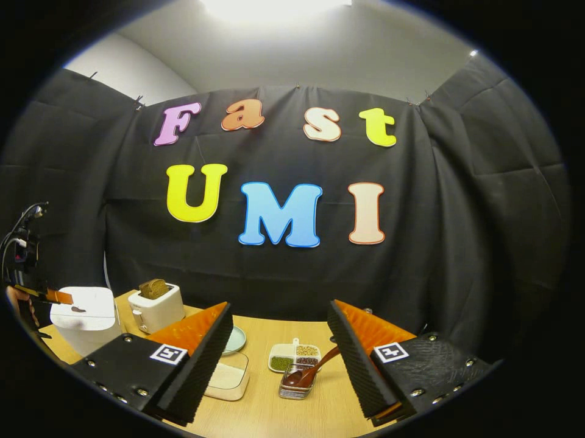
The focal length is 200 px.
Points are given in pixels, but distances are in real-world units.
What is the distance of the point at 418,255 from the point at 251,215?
2.624 feet

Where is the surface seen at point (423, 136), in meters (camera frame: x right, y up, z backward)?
(0.775, 0.550, -0.867)

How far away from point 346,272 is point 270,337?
45.1cm

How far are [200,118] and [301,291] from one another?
1.125m

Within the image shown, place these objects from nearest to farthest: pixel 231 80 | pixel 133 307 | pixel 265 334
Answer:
1. pixel 133 307
2. pixel 265 334
3. pixel 231 80

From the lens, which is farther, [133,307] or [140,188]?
[140,188]

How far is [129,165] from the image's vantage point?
77.0 cm

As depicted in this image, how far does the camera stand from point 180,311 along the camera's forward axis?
58.5cm

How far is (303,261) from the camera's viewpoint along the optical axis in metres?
0.825

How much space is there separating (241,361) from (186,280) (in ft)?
1.776

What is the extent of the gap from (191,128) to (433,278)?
4.837ft

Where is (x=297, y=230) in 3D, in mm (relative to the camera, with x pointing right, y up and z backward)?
(20, -55, -835)

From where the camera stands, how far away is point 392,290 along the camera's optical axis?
78.8cm

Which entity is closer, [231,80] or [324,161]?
[324,161]

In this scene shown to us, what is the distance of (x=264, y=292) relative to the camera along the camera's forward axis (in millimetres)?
811

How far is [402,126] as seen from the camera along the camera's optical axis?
0.900 meters

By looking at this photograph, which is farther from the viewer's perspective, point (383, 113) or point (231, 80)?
point (231, 80)

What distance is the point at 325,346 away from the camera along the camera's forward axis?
1.692 ft

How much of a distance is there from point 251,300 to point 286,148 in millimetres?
814

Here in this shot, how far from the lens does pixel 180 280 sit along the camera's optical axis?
79.5cm

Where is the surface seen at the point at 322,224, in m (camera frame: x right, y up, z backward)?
(0.131, -0.028, -0.840)

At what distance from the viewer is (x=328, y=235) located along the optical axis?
83.7 centimetres

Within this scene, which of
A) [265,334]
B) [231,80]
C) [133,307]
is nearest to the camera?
[133,307]
